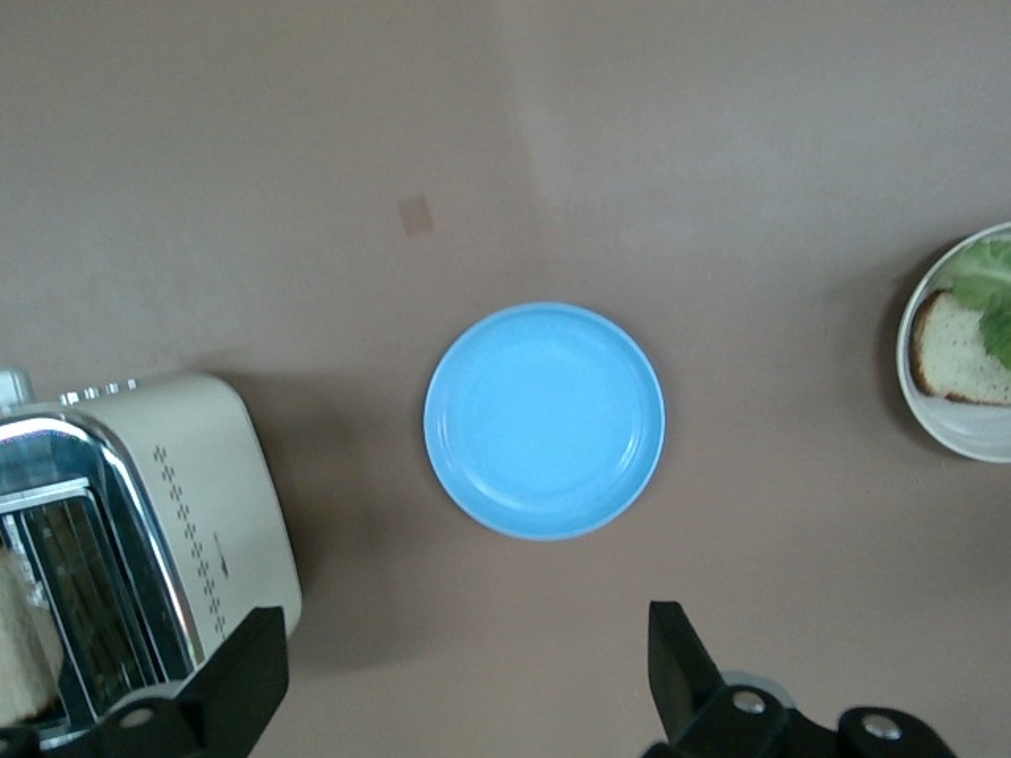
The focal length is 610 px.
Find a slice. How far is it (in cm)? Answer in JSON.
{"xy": [953, 367], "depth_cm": 50.4}
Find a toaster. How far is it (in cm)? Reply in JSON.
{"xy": [142, 525], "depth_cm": 35.7}
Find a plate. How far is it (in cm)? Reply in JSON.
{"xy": [545, 398], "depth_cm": 51.8}
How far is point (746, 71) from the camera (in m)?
0.487
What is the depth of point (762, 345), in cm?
52.0
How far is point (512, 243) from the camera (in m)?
0.507
